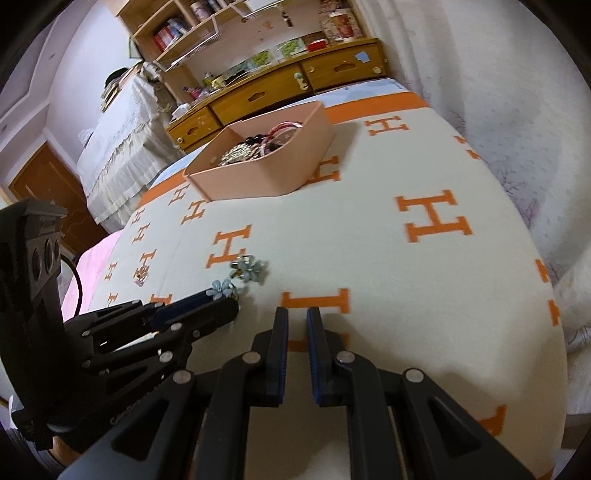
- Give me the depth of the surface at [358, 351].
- The depth is 0.109 m.
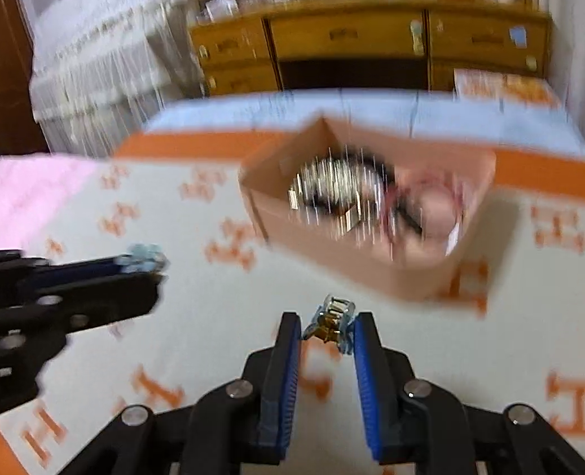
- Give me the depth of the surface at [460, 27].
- The depth is 0.709 m.
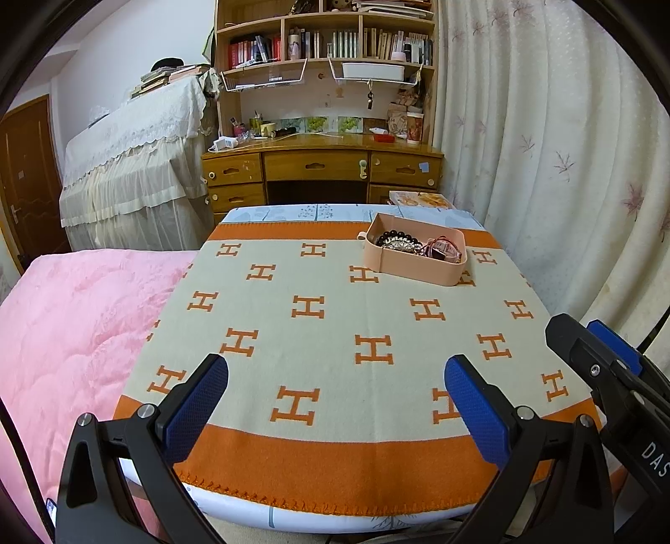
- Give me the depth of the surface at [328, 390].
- The depth is 0.266 m.
